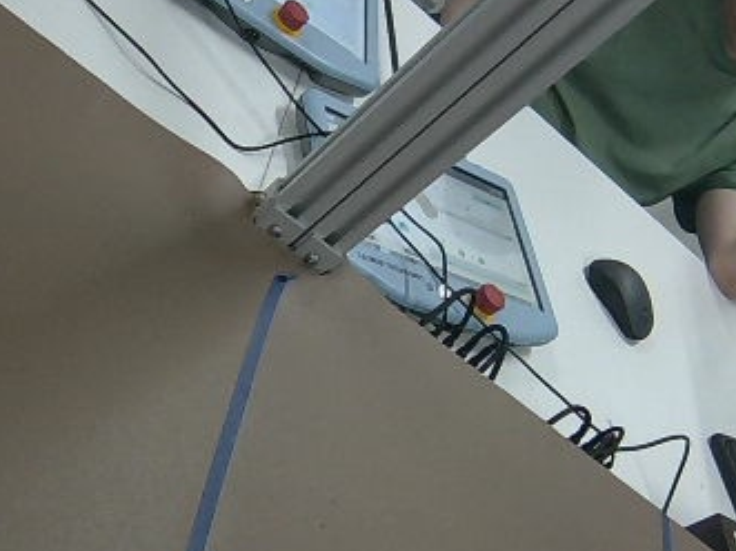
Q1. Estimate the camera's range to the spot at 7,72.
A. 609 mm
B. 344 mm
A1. A.

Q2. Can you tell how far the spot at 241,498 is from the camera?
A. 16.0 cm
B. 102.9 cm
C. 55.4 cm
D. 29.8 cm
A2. C.

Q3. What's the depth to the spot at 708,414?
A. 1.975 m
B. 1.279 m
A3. B.

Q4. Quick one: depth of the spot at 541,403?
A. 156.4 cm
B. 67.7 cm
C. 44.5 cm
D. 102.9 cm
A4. D.

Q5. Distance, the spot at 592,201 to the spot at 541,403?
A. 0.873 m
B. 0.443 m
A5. B.

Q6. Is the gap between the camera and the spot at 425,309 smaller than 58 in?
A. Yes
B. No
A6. A.

